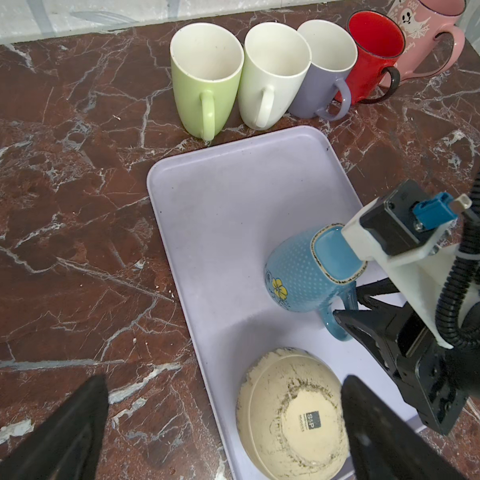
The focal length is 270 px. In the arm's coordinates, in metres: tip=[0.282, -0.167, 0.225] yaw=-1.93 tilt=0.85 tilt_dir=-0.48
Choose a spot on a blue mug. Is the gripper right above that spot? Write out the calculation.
Blue mug: at (313, 269)
Where the gripper would land: (198, 367)
Gap right in the image ≈ 0.095 m
Gap up in the image ≈ 0.079 m
Image right, in the arm's axes = (cos(yaw), sin(yaw)) = (cos(-1.93), sin(-1.93)) = (-0.352, -0.936)
Image up, in the arm's axes = (-sin(yaw), cos(yaw)) = (0.936, -0.352)
Move = gap right × image right + gap up × image up = 0.095 × (-0.352, -0.936) + 0.079 × (0.936, -0.352) = (0.041, -0.117) m
New position = tip + move = (0.282, -0.167) + (0.041, -0.117) = (0.323, -0.284) m
Length of the move = √(0.041² + (-0.117)²) = 0.124 m
Lined up (within 0.02 m)? 0.124 ≥ 0.02, so no
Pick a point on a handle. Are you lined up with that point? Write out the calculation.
Handle: at (206, 95)
Where the gripper would land: (198, 367)
Gap right in the image ≈ -0.005 m (measured in the arm's xy plane; from this camera angle, the point appears right of the landing spot)
Gap up in the image ≈ 0.255 m
Image right, in the arm's axes = (cos(yaw), sin(yaw)) = (cos(-1.93), sin(-1.93)) = (-0.352, -0.936)
Image up, in the arm's axes = (-sin(yaw), cos(yaw)) = (0.936, -0.352)
Move = gap right × image right + gap up × image up = -0.005 × (-0.352, -0.936) + 0.255 × (0.936, -0.352) = (0.240, -0.085) m
New position = tip + move = (0.282, -0.167) + (0.240, -0.085) = (0.522, -0.252) m
Length of the move = √(0.240² + (-0.085)²) = 0.255 m
Lined up (within 0.02 m)? 0.255 ≥ 0.02, so no
